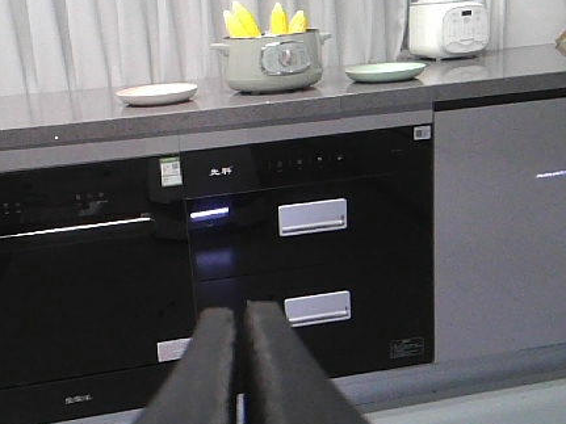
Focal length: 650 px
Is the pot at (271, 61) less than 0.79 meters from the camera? No
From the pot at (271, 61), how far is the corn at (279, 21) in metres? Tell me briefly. Roughly 0.22 meters in a straight line.
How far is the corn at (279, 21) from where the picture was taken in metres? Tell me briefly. Roughly 1.63 meters.
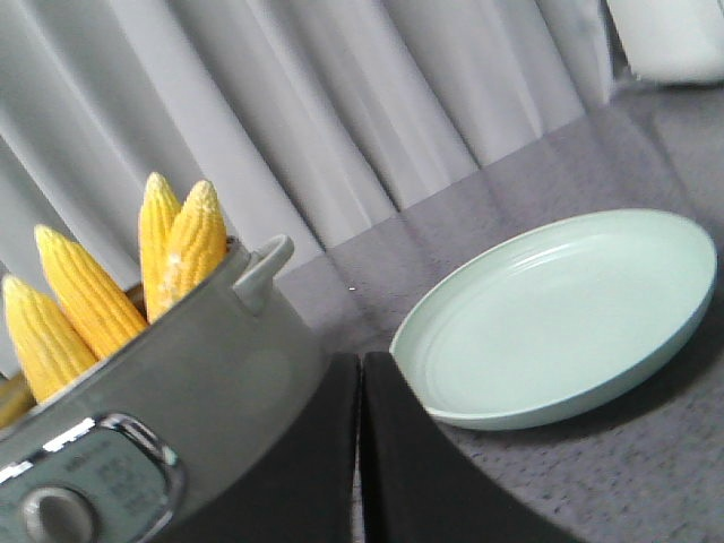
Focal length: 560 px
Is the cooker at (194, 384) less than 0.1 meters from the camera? No
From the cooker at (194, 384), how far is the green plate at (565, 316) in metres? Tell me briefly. Roughly 0.22 meters in a straight line.
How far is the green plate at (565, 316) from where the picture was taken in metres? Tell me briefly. Roughly 0.34 meters.
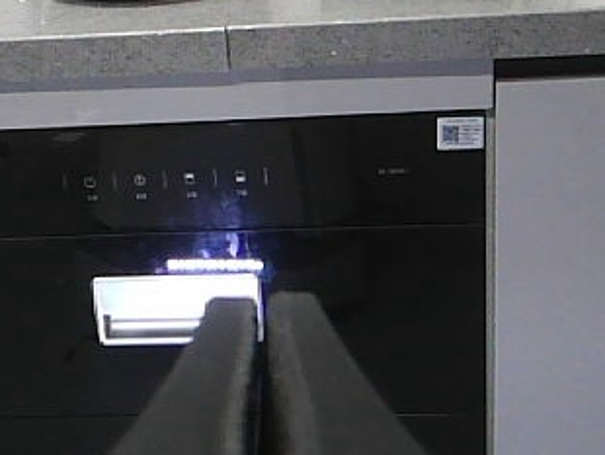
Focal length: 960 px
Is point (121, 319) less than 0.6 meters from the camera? No
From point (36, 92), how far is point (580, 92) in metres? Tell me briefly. Roughly 0.48 meters in a straight line.
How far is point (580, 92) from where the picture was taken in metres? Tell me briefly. Roughly 0.83 meters.
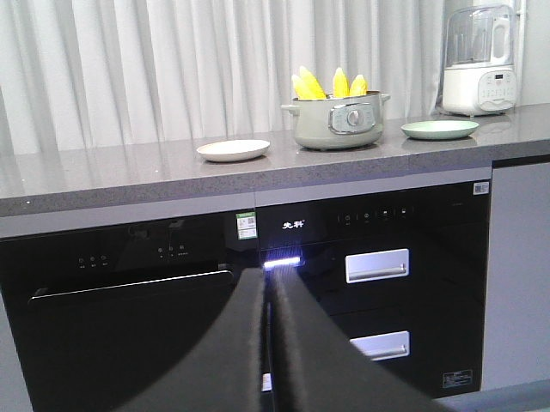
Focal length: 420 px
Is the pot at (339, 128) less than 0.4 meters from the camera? No
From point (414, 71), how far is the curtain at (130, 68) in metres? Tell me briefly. Roughly 1.02 meters in a straight line.
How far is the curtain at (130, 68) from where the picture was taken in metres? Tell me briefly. Roughly 1.46 meters.
